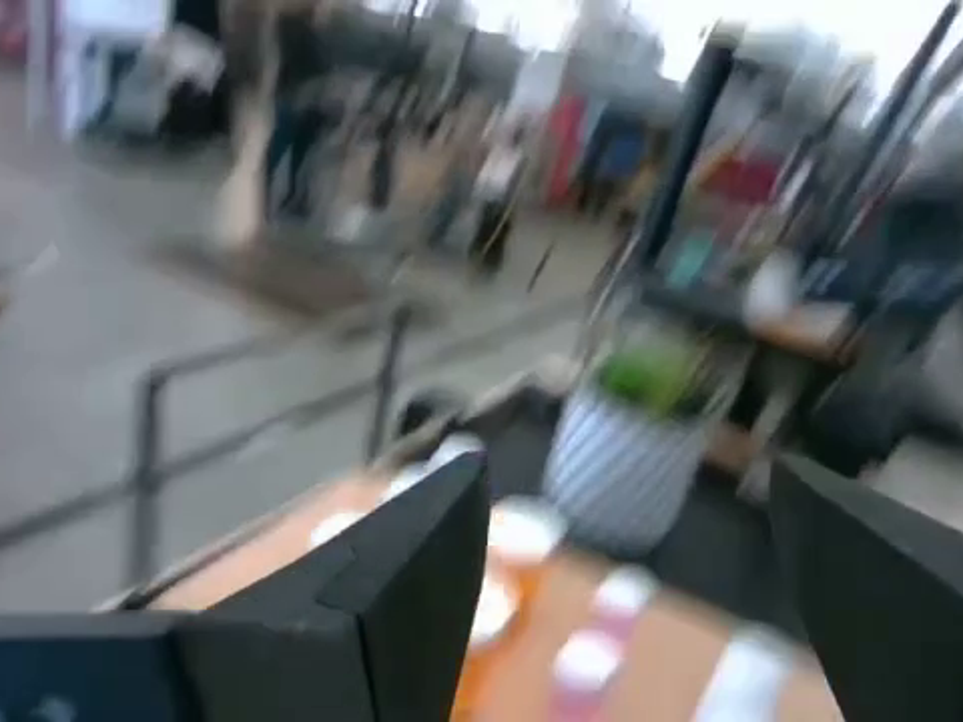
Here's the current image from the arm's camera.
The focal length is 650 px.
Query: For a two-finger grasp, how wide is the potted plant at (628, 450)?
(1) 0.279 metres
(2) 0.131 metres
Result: (2) 0.131 metres
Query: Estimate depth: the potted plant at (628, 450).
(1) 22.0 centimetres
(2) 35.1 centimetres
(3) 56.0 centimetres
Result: (3) 56.0 centimetres
